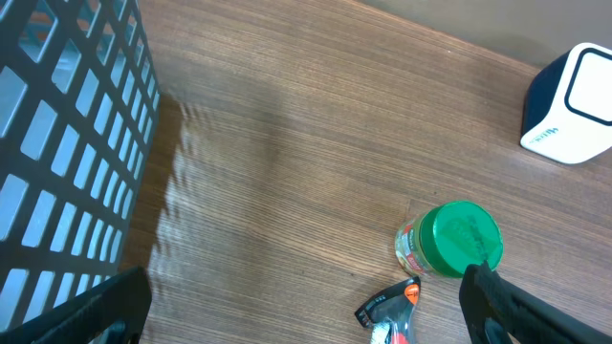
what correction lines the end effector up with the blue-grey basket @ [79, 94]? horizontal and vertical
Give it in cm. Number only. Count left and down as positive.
(+12.4, -3.7)
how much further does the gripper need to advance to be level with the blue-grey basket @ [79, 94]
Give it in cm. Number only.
10.0
